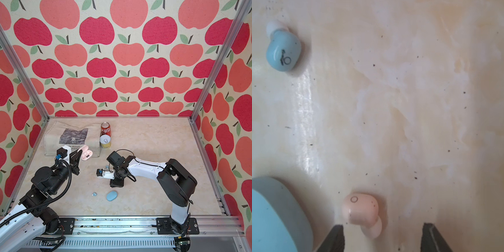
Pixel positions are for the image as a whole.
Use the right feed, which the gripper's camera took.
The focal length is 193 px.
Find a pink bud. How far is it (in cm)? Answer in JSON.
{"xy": [360, 209], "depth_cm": 11.2}
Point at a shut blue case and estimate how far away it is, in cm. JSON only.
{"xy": [256, 237], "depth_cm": 9.6}
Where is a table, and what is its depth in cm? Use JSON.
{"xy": [432, 80], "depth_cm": 11.6}
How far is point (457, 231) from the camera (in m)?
0.117
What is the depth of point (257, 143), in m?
0.122
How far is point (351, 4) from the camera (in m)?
0.118
